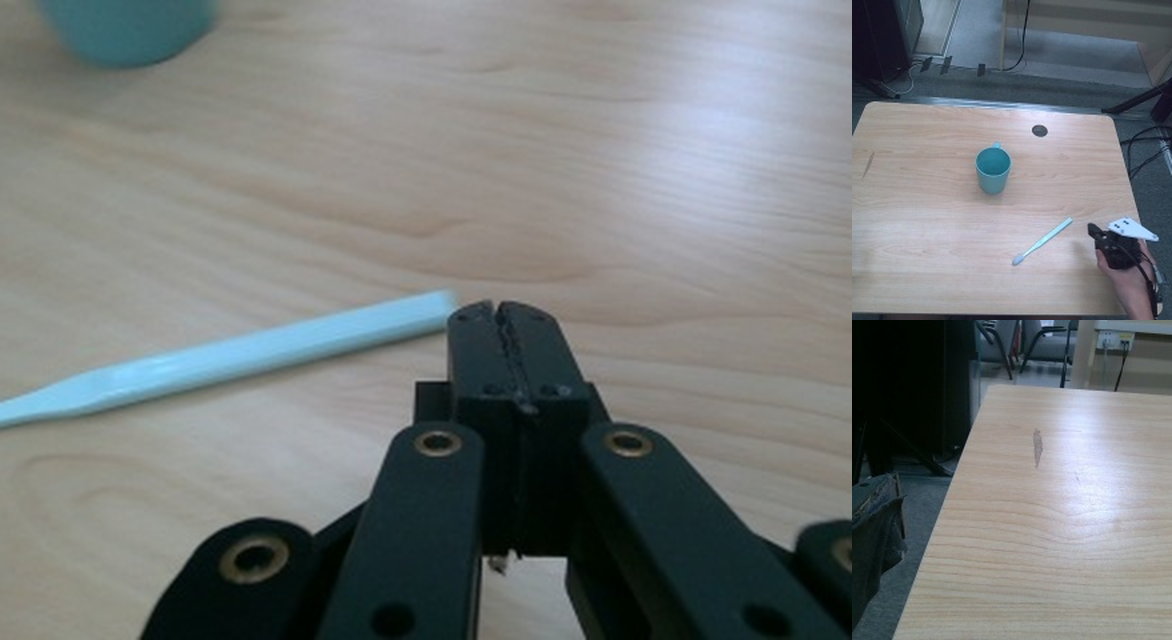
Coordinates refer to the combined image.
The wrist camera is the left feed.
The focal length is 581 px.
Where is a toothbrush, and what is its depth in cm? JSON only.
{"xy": [174, 369], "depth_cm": 16.7}
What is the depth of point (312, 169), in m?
0.222
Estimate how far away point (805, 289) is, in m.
0.188
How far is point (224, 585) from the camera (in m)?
0.053
